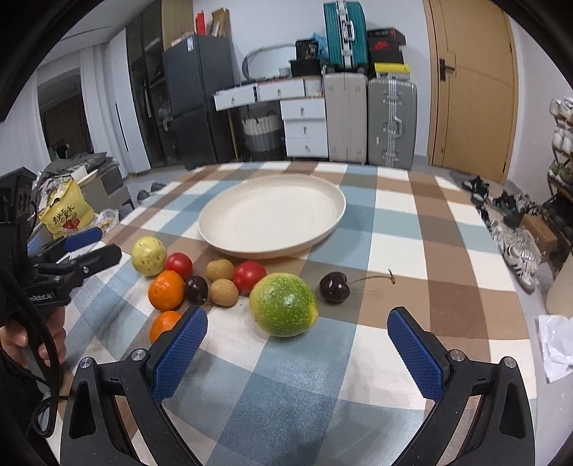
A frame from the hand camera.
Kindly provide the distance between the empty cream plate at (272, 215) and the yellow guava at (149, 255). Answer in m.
It comes to 0.203 m.

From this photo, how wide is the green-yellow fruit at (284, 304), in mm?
52 mm

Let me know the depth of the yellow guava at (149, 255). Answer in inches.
It's roughly 9.4 in from the lens.

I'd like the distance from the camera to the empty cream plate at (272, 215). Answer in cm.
Approximately 35.8 cm.

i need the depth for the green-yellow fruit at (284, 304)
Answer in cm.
It's roughly 16.3 cm from the lens.

